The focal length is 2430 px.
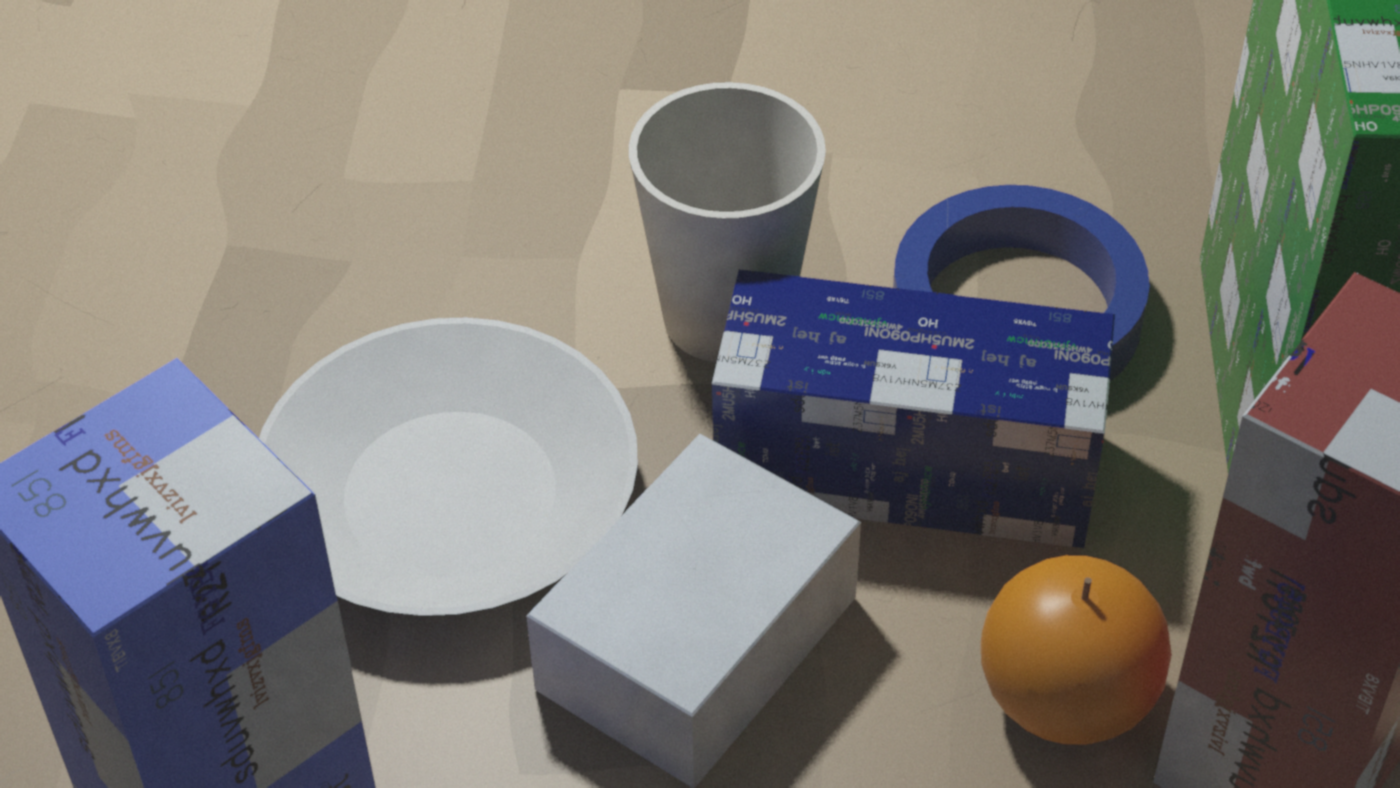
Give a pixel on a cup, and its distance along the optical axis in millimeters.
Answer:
(722,172), 979 millimeters

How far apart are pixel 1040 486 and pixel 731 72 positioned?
0.293 meters

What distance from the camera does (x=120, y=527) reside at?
0.670 meters

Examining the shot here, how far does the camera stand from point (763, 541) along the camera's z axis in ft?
2.835

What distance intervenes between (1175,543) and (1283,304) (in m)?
0.118

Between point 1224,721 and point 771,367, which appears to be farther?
point 771,367

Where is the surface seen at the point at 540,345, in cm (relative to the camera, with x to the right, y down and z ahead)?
(-6.3, -1.9, 95.9)

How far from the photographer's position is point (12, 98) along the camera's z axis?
1091 mm

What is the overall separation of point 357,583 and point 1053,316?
27.5 cm

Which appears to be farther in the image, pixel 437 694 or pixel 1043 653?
pixel 437 694

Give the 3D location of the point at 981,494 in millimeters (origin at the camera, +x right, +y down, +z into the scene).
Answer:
(105, 37, 905)

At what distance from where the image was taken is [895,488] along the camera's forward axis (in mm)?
911

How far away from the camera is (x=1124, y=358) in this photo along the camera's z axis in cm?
97.1

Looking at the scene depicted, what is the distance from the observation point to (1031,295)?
3.299 feet

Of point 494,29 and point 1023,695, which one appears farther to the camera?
point 494,29

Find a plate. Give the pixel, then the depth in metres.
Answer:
[456,462], 0.944 metres

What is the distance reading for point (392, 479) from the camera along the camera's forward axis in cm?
93.9

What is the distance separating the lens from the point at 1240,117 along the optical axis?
36.72 inches

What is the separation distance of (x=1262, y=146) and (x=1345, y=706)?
22.9 cm
